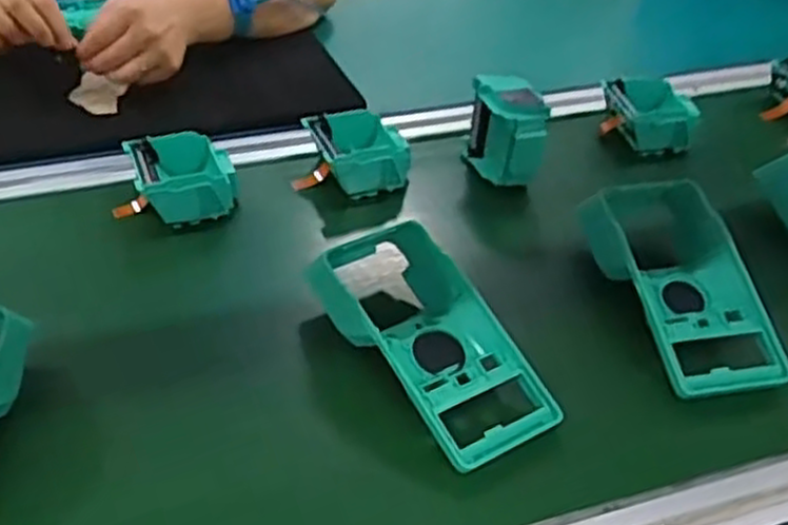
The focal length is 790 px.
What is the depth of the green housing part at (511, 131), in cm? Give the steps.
Opposite edges: (506, 75), (506, 187)
Real size ≈ 9.3 cm
Size in pixels = 187 - 75 = 112 px
Distance = focal length · real size / size in pixels = 790 · 9.3 / 112 = 65.6 cm
